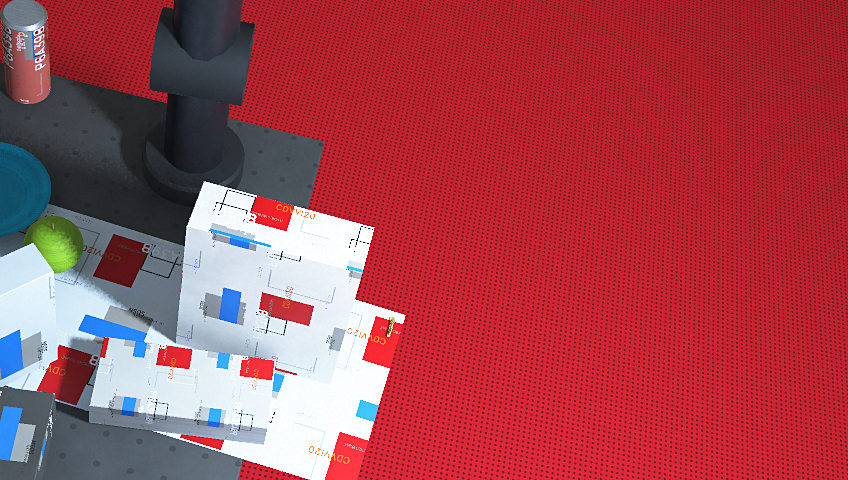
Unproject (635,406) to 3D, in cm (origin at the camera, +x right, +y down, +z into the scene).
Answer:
(36.5, 28.7, 226.4)

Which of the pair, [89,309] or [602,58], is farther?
[602,58]

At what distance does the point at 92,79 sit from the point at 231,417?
1253 millimetres

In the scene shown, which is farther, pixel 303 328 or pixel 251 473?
pixel 251 473

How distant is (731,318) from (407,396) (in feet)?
2.132

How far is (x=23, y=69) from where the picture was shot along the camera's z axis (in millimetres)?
1555

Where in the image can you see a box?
[182,391]

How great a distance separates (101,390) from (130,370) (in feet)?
0.123

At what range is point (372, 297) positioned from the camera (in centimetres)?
228.7

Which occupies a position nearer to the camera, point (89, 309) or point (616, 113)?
point (89, 309)

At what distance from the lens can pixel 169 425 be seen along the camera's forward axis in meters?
1.375

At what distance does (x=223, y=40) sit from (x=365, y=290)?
37.81 inches

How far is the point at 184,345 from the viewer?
1453 millimetres

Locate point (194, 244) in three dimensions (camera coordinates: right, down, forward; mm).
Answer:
(-228, 4, 1300)

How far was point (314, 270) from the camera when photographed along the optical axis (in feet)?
4.257

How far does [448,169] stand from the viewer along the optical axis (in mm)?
2493

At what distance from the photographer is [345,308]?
1.339 m

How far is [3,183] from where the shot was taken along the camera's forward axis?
152.8cm
